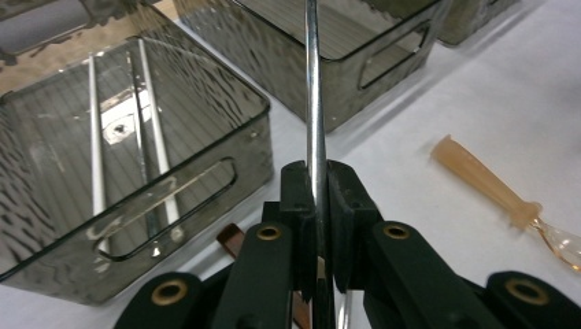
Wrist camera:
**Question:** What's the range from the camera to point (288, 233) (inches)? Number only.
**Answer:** 3

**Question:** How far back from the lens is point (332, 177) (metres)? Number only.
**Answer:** 0.09

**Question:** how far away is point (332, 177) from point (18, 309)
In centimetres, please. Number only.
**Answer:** 22

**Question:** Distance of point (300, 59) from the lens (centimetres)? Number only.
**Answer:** 21

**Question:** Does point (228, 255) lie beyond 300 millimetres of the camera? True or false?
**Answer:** false

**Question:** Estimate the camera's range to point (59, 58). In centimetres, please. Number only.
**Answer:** 31

